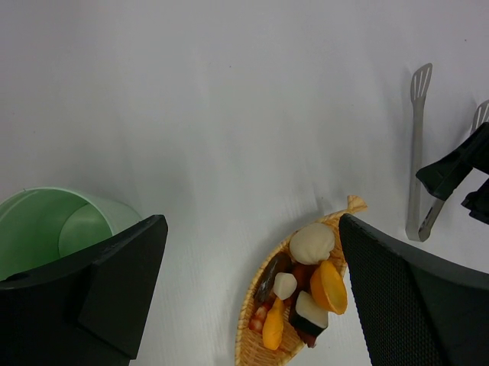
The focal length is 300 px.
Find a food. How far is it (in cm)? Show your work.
Location: (313, 243)
Endpoints: (289, 243), (334, 243)
Apparent size = 334 - 289 = 45 px
Physical size ~ 5.4 cm
Distance from the camera = focal length * physical size / apparent size = 300 * 5.4 / 45 = 36.0 cm
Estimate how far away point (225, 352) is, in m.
0.381
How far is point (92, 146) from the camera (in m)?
0.385
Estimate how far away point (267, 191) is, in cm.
41.8
